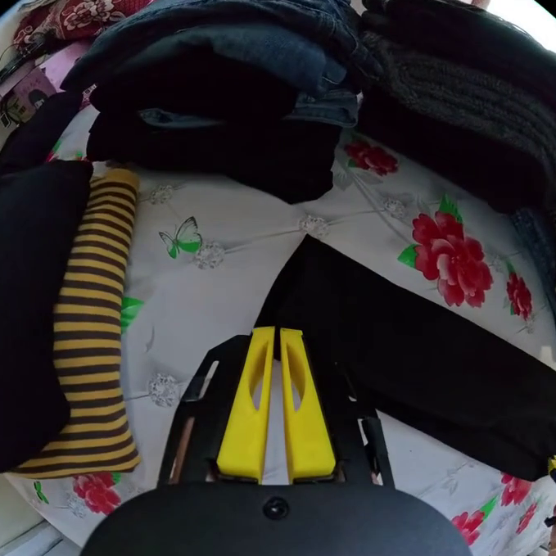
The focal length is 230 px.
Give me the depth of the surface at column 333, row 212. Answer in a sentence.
The distance from the camera to the surface at column 333, row 212 is 24.0 cm.
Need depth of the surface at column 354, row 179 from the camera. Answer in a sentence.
The camera depth at the surface at column 354, row 179 is 26.0 cm.
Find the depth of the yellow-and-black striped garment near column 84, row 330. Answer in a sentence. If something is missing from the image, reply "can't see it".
Along the camera's viewing axis, the yellow-and-black striped garment near column 84, row 330 is 13.5 cm out.
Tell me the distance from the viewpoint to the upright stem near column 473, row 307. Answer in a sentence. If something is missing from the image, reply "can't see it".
can't see it
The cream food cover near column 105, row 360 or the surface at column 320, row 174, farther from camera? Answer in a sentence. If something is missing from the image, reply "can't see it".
can't see it
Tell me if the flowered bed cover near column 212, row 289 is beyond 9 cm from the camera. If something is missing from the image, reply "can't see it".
yes
